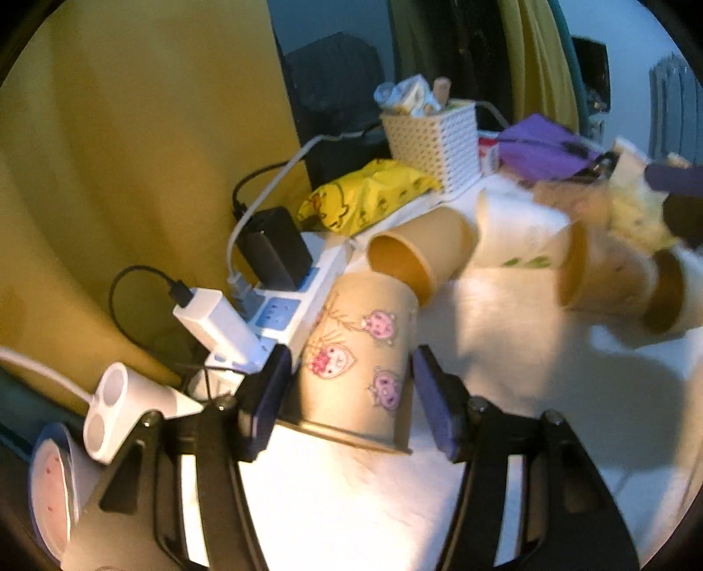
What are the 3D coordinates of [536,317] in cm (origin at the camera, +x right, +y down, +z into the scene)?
(15.2, 2.7, 18.1)

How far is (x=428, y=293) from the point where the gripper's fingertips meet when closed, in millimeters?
95

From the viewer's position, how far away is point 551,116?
2.066ft

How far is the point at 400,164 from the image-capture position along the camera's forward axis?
292 millimetres

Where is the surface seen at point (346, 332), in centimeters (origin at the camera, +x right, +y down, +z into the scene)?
(-0.2, 2.1, 11.5)

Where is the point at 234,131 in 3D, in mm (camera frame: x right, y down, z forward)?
(-92, -122, 174)

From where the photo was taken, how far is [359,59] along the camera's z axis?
35.5 centimetres

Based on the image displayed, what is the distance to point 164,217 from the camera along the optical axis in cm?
16.5

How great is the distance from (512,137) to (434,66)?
639 mm

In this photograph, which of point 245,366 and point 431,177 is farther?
point 431,177

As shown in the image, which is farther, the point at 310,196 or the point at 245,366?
the point at 310,196

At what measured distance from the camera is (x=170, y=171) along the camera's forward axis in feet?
0.50

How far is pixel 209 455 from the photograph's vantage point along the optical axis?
0.05 meters

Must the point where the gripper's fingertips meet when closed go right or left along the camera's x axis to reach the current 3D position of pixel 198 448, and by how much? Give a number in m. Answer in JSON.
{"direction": "left", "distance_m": 0.041}

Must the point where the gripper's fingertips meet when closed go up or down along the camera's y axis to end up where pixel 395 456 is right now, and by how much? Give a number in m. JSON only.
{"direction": "down", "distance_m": 0.075}

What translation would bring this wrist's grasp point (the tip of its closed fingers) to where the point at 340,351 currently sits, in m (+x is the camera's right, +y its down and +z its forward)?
(-0.004, -0.007, -0.022)

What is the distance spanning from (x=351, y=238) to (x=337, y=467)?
21.3 centimetres

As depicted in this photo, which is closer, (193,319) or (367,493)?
(367,493)

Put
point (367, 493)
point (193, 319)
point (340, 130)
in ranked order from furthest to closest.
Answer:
1. point (340, 130)
2. point (193, 319)
3. point (367, 493)

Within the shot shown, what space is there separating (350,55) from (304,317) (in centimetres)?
43.9

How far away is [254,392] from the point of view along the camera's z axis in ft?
0.27

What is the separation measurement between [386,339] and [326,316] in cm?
3.2

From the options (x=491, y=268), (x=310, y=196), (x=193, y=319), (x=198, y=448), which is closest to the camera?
(x=198, y=448)

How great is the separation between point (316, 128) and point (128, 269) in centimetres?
24.8

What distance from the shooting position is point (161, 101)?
11.8cm

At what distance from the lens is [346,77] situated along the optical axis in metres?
0.34

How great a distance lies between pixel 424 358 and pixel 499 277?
0.518 feet
